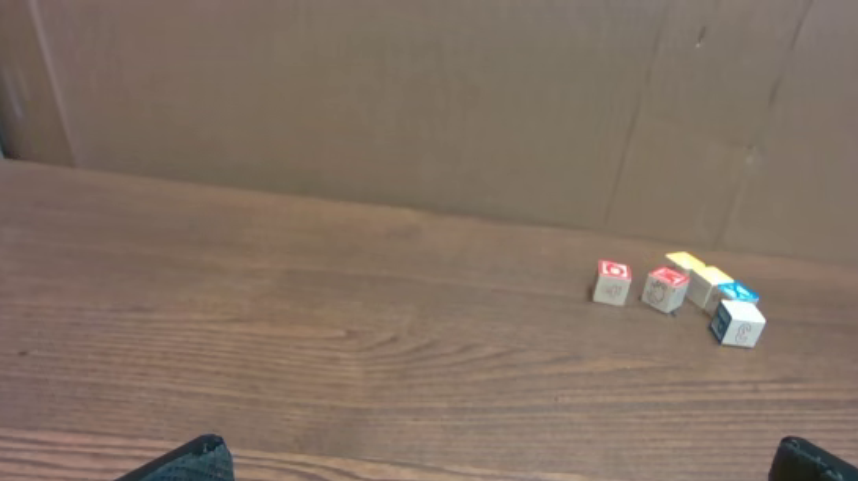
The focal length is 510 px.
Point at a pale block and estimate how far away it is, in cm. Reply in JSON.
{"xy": [737, 321], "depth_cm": 43.5}
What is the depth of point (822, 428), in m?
0.372
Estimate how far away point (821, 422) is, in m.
0.377
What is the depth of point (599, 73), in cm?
54.1
